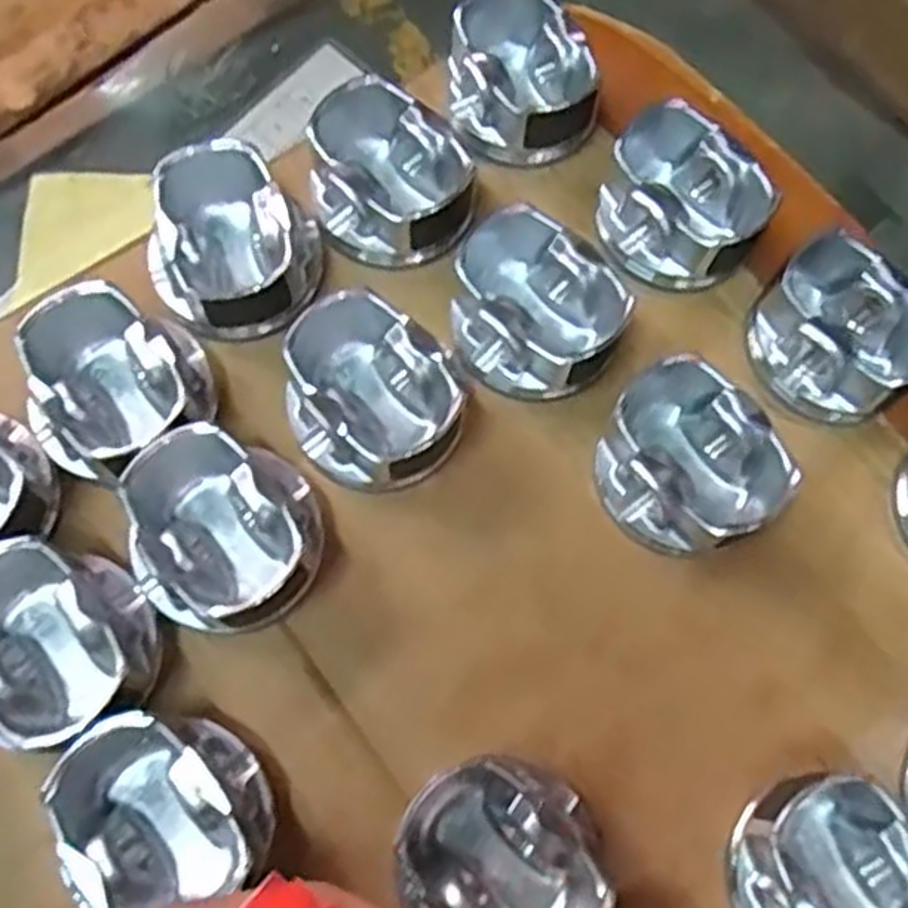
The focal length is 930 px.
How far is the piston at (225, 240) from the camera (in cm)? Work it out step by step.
Edge pixels: (234, 138), (234, 341)
Real span ≈ 8.4 cm
Span in the image = 341 − 138 = 203 px
Distance from the camera = focal length × real span / span in the image = 930 × 8.4 / 203 = 38.5 cm
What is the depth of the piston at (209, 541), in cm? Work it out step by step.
Edge pixels: (215, 425), (215, 633)
Real span ≈ 7.8 cm
Span in the image = 633 − 425 = 208 px
Distance from the camera = focal length × real span / span in the image = 930 × 7.8 / 208 = 34.9 cm
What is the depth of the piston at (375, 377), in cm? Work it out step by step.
Edge pixels: (366, 289), (368, 492)
Real span ≈ 7.9 cm
Span in the image = √((368 − 366)² + (492 − 289)²) = 203 px
Distance from the camera = focal length × real span / span in the image = 930 × 7.9 / 203 = 36.2 cm
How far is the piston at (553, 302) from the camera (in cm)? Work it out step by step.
Edge pixels: (528, 205), (528, 400)
Real span ≈ 8.1 cm
Span in the image = 400 − 205 = 195 px
Distance from the camera = focal length × real span / span in the image = 930 × 8.1 / 195 = 38.6 cm
